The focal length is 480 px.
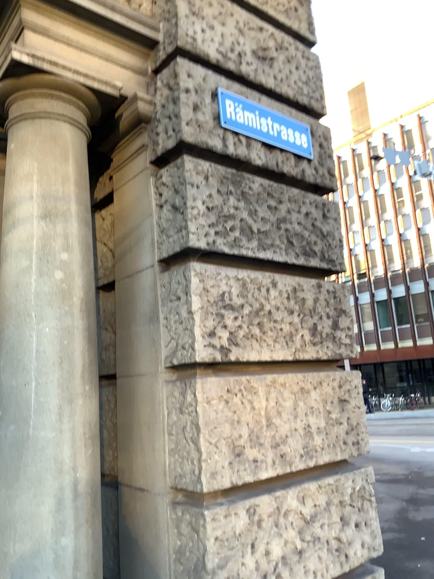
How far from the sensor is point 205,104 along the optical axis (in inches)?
92.4

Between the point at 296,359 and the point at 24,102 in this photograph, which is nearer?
the point at 24,102

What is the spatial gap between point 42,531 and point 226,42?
2.43m

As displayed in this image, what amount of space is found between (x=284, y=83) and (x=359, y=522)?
2435 mm

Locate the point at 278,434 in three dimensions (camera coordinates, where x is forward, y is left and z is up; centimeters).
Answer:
(221, -29, -70)

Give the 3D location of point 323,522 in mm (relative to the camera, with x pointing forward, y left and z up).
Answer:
(2275, -509, -1135)

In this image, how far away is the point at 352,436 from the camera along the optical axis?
256 centimetres

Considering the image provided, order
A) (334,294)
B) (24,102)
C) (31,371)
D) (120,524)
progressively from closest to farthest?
(31,371), (24,102), (120,524), (334,294)

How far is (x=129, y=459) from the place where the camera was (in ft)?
7.60

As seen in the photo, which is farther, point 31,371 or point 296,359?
point 296,359

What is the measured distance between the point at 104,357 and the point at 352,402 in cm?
136

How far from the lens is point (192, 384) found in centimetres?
202

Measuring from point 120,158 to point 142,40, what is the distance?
0.60 m

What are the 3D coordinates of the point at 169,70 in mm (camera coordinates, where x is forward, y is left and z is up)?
(2371, 230, 1054)

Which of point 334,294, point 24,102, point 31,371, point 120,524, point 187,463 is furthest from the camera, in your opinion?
point 334,294

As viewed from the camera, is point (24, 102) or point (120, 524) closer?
point (24, 102)

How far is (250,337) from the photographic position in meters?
2.23

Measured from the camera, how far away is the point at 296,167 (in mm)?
2693

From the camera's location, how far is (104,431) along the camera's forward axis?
249 centimetres

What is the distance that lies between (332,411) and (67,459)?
1341 millimetres

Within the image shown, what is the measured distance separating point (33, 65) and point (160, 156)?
0.66 metres

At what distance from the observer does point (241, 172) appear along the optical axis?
2.44 m

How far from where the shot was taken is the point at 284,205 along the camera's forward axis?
2.58 m
